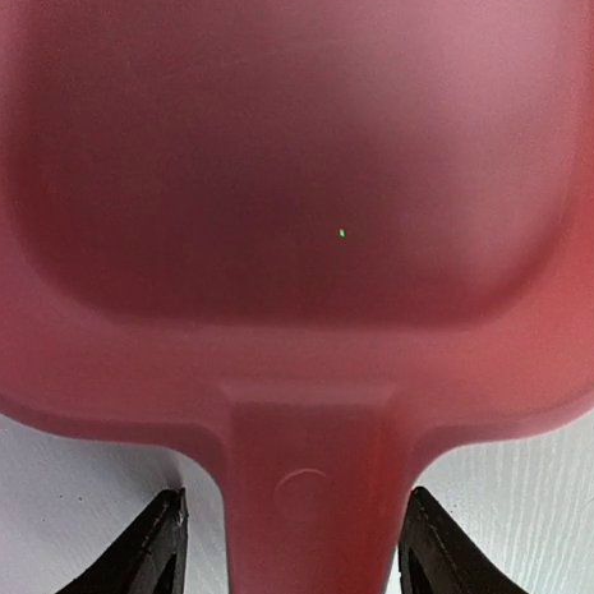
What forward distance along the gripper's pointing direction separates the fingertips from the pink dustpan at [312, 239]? 0.6 inches.
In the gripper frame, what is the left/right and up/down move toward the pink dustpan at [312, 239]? Right 0.2 inches, up 2.4 inches.
